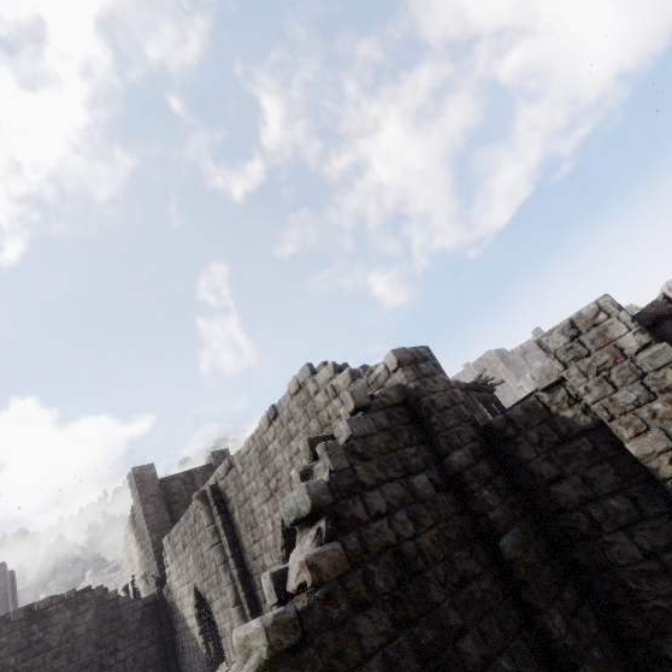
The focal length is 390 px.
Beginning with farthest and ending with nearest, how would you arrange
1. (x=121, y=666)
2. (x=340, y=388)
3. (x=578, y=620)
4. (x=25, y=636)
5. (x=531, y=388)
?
(x=531, y=388), (x=121, y=666), (x=25, y=636), (x=340, y=388), (x=578, y=620)

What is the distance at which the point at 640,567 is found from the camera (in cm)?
600

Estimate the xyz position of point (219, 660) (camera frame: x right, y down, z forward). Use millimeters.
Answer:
(-4749, 13275, 14933)

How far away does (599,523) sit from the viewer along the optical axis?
635 centimetres

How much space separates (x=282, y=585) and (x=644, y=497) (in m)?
5.65

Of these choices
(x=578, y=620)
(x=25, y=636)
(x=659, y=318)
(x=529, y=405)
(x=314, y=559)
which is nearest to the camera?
(x=314, y=559)

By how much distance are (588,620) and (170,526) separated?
21.2m

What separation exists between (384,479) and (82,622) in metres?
19.8

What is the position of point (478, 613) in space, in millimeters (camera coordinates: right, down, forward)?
(1963, 3876, 5280)

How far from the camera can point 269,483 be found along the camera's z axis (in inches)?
448

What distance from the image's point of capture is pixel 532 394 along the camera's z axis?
7177 mm

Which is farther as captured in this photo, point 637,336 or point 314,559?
point 637,336

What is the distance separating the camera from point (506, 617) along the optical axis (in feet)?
18.0

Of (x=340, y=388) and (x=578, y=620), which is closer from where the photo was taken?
(x=578, y=620)

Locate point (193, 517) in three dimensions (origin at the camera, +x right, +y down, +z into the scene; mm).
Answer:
(-5950, 7607, 15429)

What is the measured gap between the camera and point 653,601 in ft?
19.2

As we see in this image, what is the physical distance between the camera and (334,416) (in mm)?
9300

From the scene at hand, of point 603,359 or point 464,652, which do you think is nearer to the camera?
point 464,652

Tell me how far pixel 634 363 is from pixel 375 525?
464cm

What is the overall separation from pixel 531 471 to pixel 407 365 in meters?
2.88

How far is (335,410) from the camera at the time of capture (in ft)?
30.4

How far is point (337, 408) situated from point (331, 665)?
558cm

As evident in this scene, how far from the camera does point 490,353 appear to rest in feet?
230
